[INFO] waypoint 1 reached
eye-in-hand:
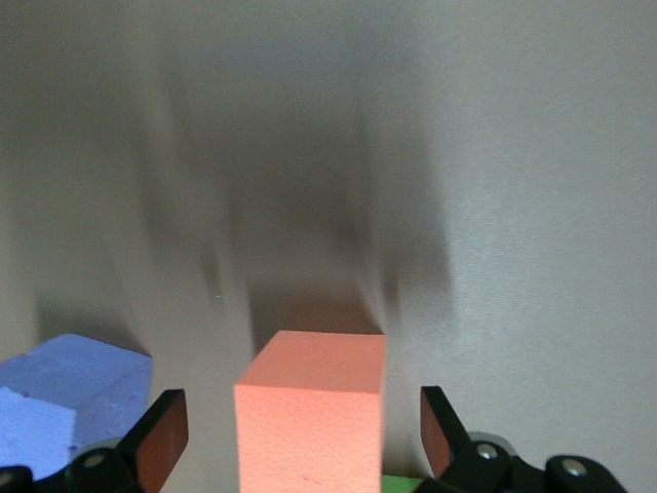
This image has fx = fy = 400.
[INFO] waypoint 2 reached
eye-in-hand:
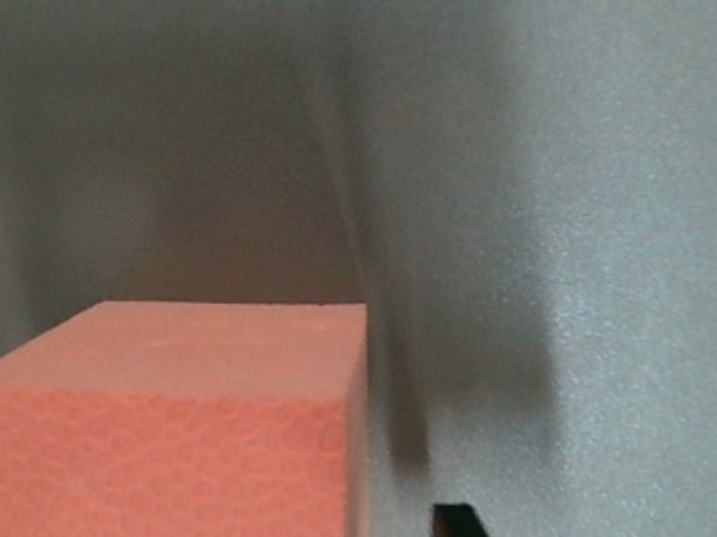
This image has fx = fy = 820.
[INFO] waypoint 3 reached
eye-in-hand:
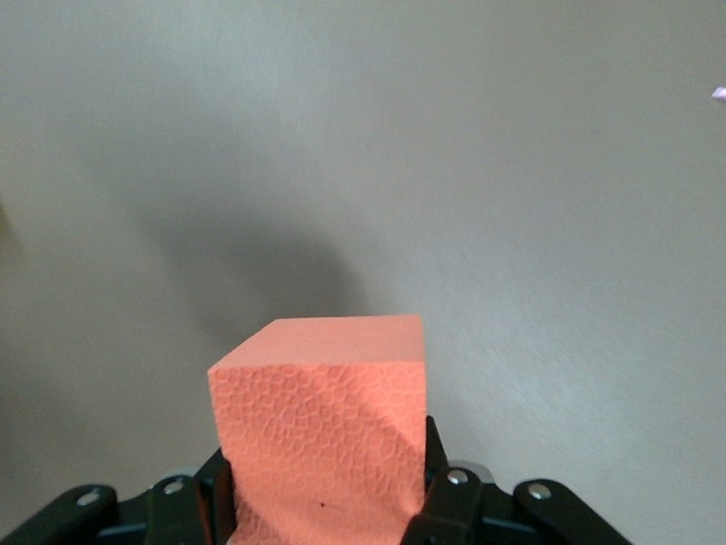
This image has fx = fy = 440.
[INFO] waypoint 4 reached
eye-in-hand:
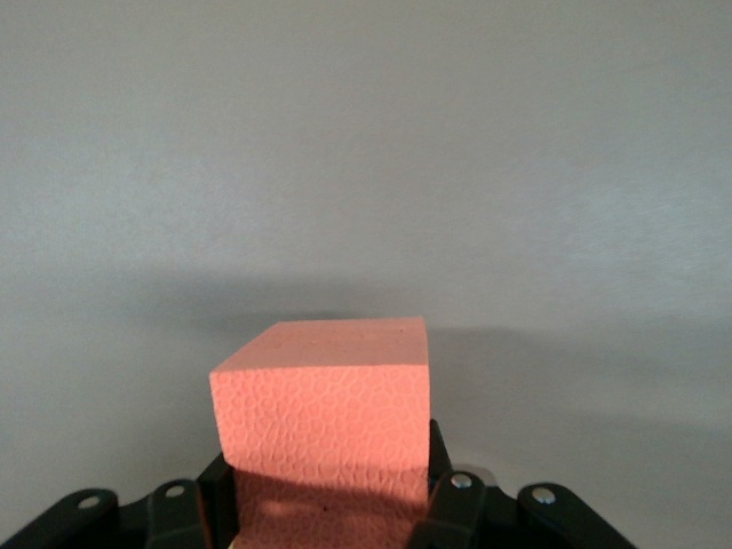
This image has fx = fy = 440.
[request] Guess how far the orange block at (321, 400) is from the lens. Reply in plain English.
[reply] The distance between the lens and the orange block at (321, 400) is 11.4 cm.
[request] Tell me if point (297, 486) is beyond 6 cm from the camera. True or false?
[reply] True.
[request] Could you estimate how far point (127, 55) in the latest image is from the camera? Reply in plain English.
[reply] The estimated depth of point (127, 55) in the latest image from the camera is 26.4 cm.
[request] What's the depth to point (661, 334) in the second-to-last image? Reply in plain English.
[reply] The depth of point (661, 334) in the second-to-last image is 25.7 cm.
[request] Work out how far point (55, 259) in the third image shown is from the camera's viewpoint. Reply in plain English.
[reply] From the lens, point (55, 259) in the third image shown is about 27.4 cm away.
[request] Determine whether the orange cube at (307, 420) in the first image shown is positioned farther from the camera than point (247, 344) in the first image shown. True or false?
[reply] False.
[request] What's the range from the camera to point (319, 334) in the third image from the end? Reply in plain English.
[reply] Point (319, 334) in the third image from the end appears at a camera distance of 14.9 cm.
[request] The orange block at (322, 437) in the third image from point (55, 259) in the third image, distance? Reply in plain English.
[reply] A straight line from the orange block at (322, 437) in the third image to point (55, 259) in the third image would be 24.9 cm long.
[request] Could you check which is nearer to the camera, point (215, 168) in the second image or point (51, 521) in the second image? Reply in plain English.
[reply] The nearer to the camera, of point (215, 168) in the second image and point (51, 521) in the second image, is point (51, 521) in the second image.
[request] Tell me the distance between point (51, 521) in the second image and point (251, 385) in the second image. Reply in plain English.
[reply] As the crow flies, point (51, 521) in the second image to point (251, 385) in the second image is 3.7 cm.
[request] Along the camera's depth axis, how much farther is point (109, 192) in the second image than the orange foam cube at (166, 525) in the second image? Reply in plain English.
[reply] Along the depth axis, point (109, 192) in the second image lies beyond the orange foam cube at (166, 525) in the second image by 5.2 cm.
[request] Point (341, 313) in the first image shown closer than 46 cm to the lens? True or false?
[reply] True.
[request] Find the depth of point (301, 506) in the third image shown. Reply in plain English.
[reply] The camera is separated from point (301, 506) in the third image shown by 12.1 cm.
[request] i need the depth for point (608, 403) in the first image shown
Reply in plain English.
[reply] From where the picture was taken, point (608, 403) in the first image shown is about 19.5 cm away.
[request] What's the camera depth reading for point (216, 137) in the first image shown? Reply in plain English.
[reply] Seen from the camera, point (216, 137) in the first image shown lies at a depth of 20.5 cm.
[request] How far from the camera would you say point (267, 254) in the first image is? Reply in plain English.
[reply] Point (267, 254) in the first image sits 21.1 cm from the camera.
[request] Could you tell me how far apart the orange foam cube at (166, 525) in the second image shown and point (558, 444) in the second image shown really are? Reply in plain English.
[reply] The orange foam cube at (166, 525) in the second image shown and point (558, 444) in the second image shown are 8.9 cm apart.
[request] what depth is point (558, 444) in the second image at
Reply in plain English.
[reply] From the lens, point (558, 444) in the second image is about 17.6 cm away.
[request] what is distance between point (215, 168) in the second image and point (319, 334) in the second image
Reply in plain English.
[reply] A string stretched from point (215, 168) in the second image to point (319, 334) in the second image would measure 4.4 cm.
